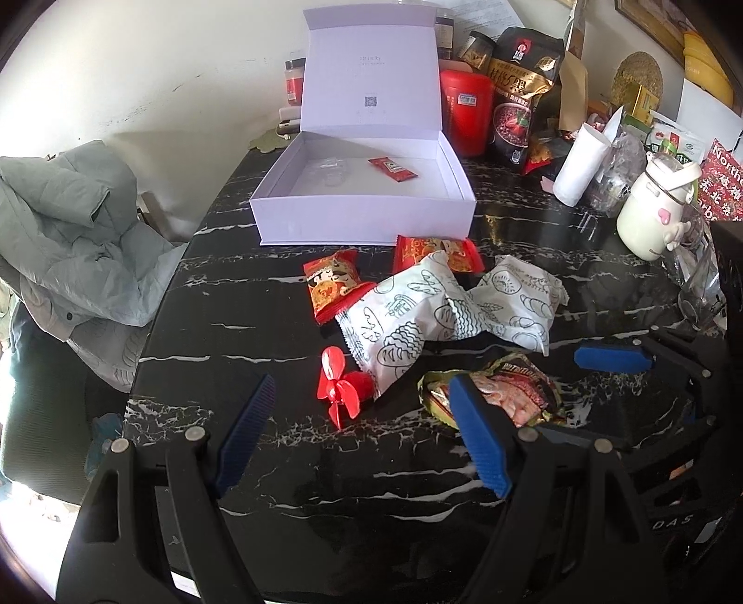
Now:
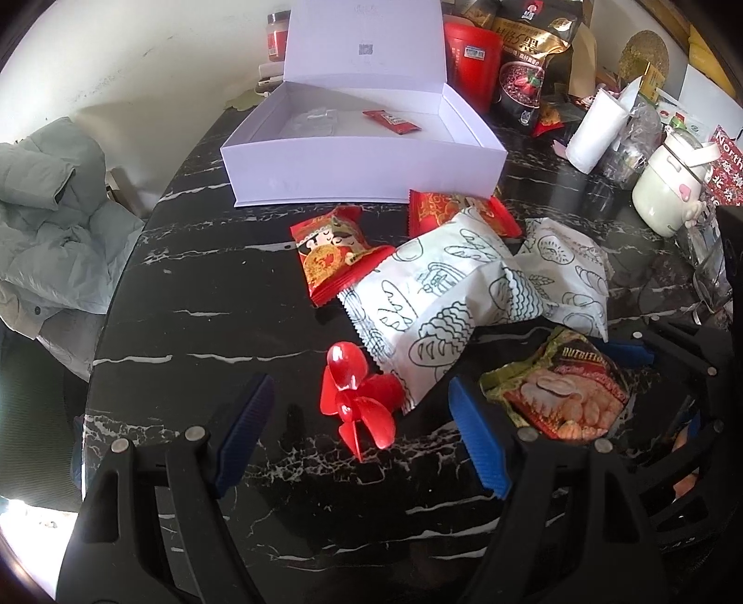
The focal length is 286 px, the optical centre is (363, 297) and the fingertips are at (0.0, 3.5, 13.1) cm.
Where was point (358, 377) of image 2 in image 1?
[340, 372]
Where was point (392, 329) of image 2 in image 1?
[368, 341]
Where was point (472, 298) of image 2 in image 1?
[420, 319]
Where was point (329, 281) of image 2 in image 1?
[328, 306]
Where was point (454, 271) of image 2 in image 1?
[410, 300]
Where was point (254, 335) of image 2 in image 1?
[273, 344]
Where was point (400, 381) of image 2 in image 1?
[372, 377]
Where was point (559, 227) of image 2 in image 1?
[516, 263]
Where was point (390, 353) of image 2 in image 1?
[367, 358]
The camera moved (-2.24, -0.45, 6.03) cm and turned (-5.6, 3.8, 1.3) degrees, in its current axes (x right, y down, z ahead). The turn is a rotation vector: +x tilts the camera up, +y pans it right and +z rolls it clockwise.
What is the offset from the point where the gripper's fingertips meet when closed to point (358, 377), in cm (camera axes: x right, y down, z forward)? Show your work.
Match in image 1: (340, 372)
Lens distortion: small
Corrected for the turn = (340, 372) rotated by (5.6, -3.8, -1.3) degrees = (323, 344)
Parallax in x = 323 - 358 = -35 px
Pixels from centre = 323 - 363 = -40 px
Depth = (focal length · move right - pixels from centre · move ahead) / parallax = (286 · (-2.24) - (-40) · 6.03) / (-35) = (-640.64 - (-241.2)) / (-35) = -399.44 / (-35) = 11.4 cm
Right of the camera = (x - centre x) · depth / focal length = (358 - 363) · 11.4 / 286 = -0.2 cm
Down from the camera = (y - centre y) · depth / focal length = (377 - 297) · 11.4 / 286 = 3.2 cm
From the fingertips = (right, down, depth) - fingertips = (-0.2, 3.2, 11.4) - (0.0, 3.5, 13.1) = (-0.2, -0.3, -1.7) cm
If I closed now, would that point be between the fingertips? yes
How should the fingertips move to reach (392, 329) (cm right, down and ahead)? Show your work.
Match in image 1: (368, 341)
Lens distortion: small
Corrected for the turn = (368, 341) rotated by (5.6, -3.8, -1.3) degrees = (350, 313)
Parallax in x = 350 - 392 = -42 px
Pixels from centre = 350 - 363 = -13 px
Depth = (focal length · move right - pixels from centre · move ahead) / parallax = (286 · (-2.24) - (-13) · 6.03) / (-42) = (-640.64 - (-78.39)) / (-42) = -562.25 / (-42) = 13.4 cm
Right of the camera = (x - centre x) · depth / focal length = (392 - 363) · 13.4 / 286 = 1.4 cm
Down from the camera = (y - centre y) · depth / focal length = (329 - 297) · 13.4 / 286 = 1.5 cm
From the fingertips = (right, down, depth) - fingertips = (1.4, 1.5, 13.4) - (0.0, 3.5, 13.1) = (1.4, -2.0, 0.3) cm
If I closed now, would that point be between the fingertips? no
